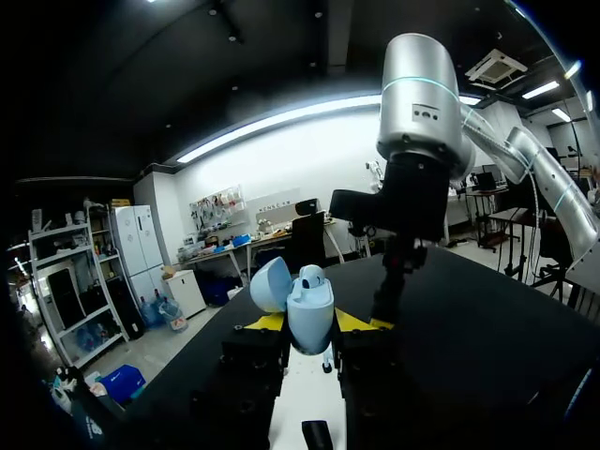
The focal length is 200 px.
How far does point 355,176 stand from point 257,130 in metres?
1.817

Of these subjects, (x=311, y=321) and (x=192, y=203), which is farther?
(x=192, y=203)

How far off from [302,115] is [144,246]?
3277mm

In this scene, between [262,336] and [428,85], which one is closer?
[262,336]

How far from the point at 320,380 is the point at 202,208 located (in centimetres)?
376.0

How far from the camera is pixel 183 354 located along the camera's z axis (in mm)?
286

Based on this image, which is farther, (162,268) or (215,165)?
(215,165)

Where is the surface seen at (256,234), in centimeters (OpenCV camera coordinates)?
(-94.0, -1.9, 315.4)

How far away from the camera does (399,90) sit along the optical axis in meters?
0.144

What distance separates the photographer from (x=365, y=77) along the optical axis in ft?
7.554

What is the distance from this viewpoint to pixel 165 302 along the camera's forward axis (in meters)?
1.816

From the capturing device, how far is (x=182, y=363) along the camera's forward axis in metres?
0.256

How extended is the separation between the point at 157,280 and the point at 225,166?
91.58 inches

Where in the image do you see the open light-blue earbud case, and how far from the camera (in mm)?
(309, 304), 88 mm

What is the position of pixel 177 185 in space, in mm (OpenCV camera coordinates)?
(-2805, -1048, 3284)

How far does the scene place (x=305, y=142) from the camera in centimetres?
297.2

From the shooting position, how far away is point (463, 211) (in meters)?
2.938

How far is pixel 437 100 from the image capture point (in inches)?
4.96
